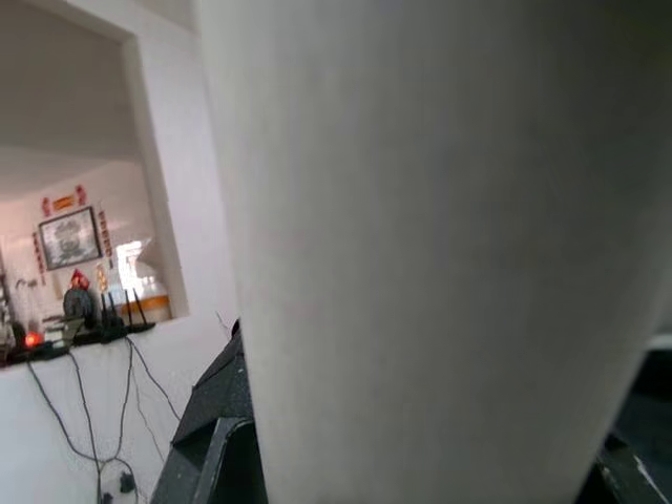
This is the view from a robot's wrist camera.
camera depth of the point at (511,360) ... 48 mm
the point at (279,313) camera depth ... 56 mm
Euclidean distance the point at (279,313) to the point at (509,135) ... 35 mm
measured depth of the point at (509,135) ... 41 mm
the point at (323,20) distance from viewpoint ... 41 mm
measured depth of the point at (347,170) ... 45 mm
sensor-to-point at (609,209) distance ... 43 mm
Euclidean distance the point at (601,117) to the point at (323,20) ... 28 mm
